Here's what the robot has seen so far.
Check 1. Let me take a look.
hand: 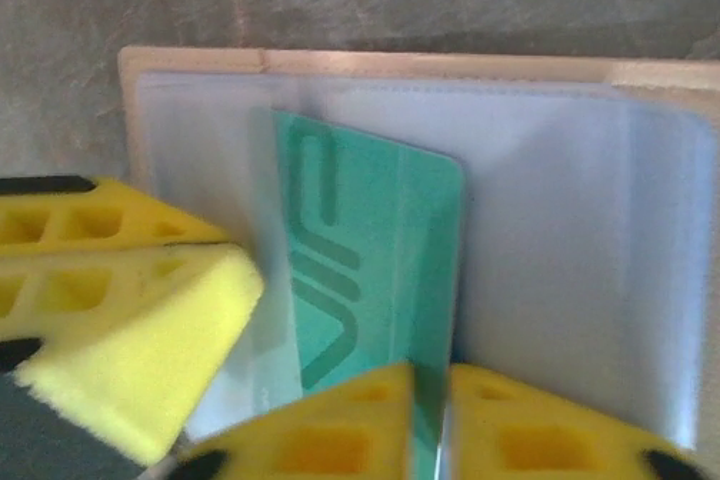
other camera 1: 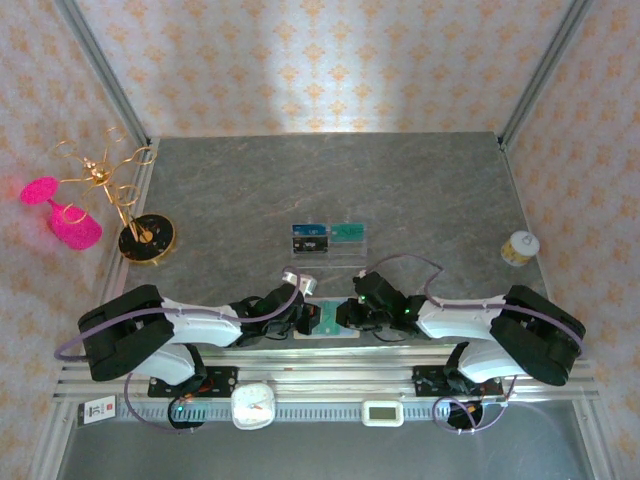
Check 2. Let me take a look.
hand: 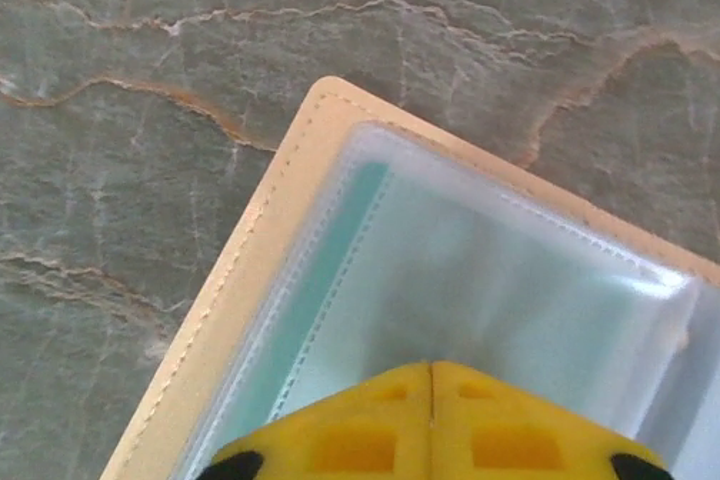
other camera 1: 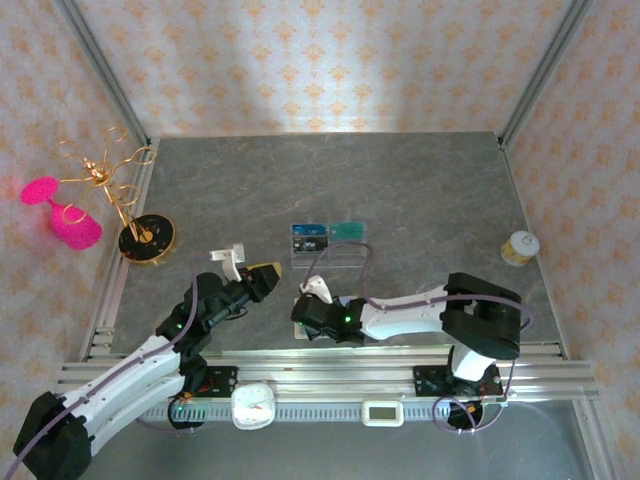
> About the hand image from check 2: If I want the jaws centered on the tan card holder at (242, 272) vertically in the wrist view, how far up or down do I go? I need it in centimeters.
up by 0.7
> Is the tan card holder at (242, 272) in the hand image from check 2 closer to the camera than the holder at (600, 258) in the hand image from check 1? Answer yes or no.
no
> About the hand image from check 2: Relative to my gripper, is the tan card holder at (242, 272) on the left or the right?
left
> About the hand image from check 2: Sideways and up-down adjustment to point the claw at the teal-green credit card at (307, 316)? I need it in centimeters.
left by 2.5, then up by 0.1
